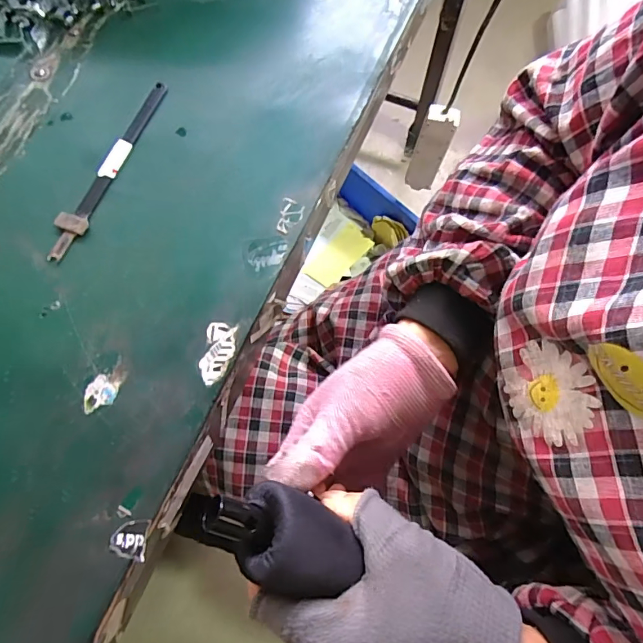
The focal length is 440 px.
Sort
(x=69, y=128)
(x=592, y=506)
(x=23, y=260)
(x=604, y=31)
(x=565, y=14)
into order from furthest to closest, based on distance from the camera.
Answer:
(x=565, y=14) > (x=69, y=128) > (x=23, y=260) > (x=604, y=31) > (x=592, y=506)

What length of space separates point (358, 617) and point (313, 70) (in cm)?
40.4

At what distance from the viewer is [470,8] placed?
1.449m

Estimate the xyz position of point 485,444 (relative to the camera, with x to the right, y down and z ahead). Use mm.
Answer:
(114, 86, 304)

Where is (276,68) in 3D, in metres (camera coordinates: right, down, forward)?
(-0.040, -0.224, 0.385)

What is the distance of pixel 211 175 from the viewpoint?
0.350 metres

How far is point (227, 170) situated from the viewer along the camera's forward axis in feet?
1.146

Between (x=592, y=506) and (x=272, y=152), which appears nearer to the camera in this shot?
(x=592, y=506)

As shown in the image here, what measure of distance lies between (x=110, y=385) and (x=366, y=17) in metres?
0.385

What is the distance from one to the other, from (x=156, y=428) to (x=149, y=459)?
19mm

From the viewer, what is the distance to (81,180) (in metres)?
0.342

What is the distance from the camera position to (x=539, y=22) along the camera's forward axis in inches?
55.25

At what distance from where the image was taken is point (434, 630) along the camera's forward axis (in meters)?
0.184

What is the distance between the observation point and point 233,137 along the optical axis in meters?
0.361

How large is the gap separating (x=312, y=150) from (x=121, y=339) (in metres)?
0.208

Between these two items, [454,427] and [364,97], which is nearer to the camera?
[454,427]

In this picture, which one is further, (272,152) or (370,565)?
(272,152)

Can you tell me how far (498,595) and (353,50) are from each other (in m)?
0.418

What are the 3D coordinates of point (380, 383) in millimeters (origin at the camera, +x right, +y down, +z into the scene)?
(34, 36, 255)

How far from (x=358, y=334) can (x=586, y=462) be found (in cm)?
25.0

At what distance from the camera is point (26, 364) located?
29.9 cm

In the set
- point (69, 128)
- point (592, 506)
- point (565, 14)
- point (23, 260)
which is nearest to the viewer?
point (592, 506)

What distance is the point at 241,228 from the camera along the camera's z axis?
330mm
